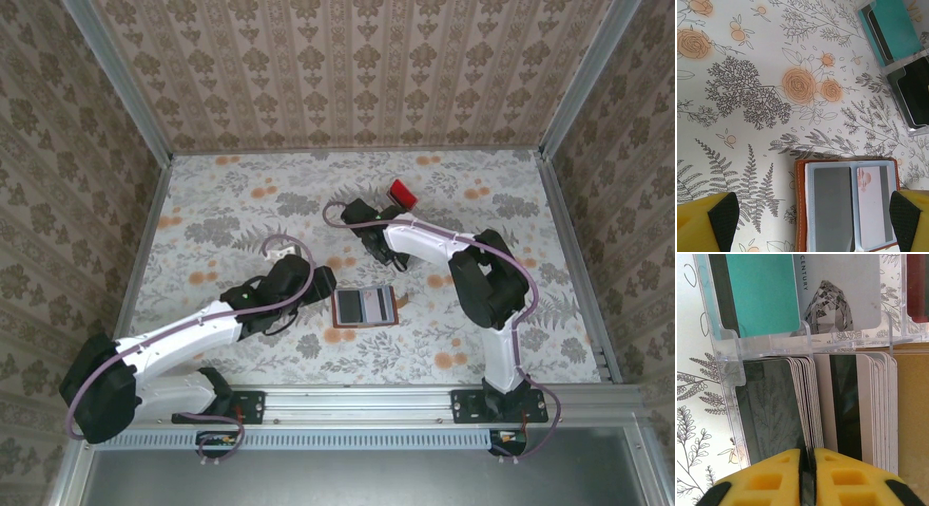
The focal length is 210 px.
hand-frame displacement to the teal card near (895, 29) - Right by 0.11 m / up by 0.07 m / forward by 0.23 m
Gripper-view vertical move to the open card holder near (850, 205) - Down
gripper advance to level with the open card holder near (850, 205) - 0.09 m
the open card holder near (850, 205) left/right of gripper - Right
